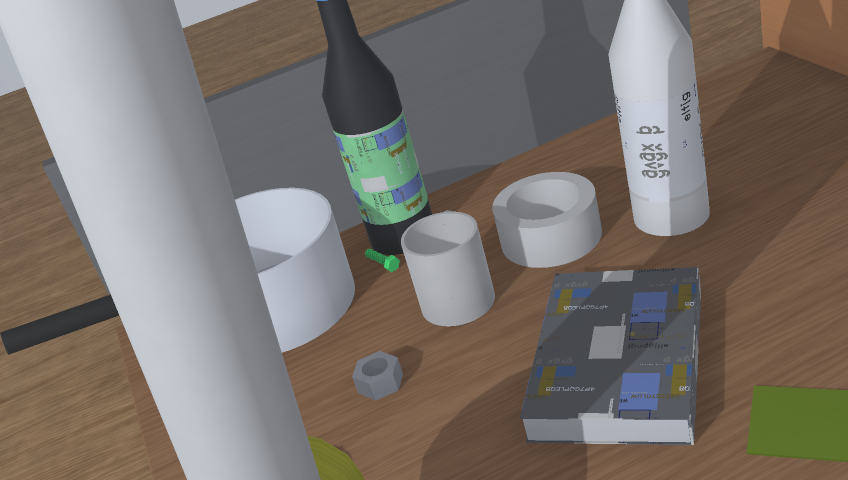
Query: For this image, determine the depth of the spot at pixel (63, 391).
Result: The camera is 2.614 m from the spot at pixel (63, 391).
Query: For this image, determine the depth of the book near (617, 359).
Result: The camera is 0.801 m from the book near (617, 359).
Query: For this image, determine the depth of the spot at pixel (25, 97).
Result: The camera is 4.798 m from the spot at pixel (25, 97).
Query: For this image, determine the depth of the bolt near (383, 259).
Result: The camera is 1.045 m from the bolt near (383, 259).
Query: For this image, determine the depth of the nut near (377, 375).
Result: The camera is 0.871 m from the nut near (377, 375).
